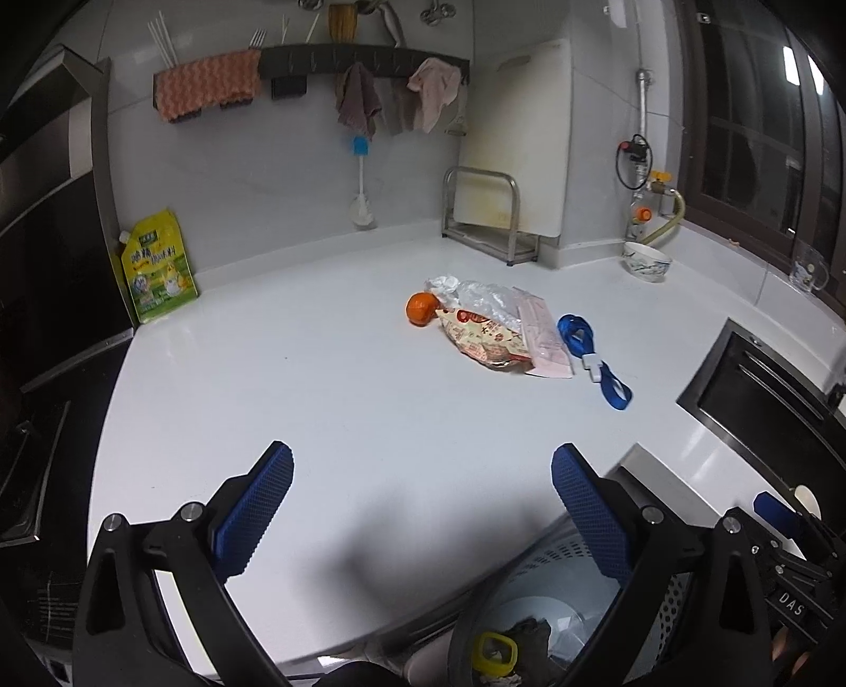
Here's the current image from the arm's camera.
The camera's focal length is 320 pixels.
After img = np.fliplr(img), which side of the yellow pouch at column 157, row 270 is the printed snack wrapper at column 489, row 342 on, left or right? Format: JSON

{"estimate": "left"}

From the camera's view, can you rule out the yellow pouch being to the right of the printed snack wrapper? Format: JSON

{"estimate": "yes"}

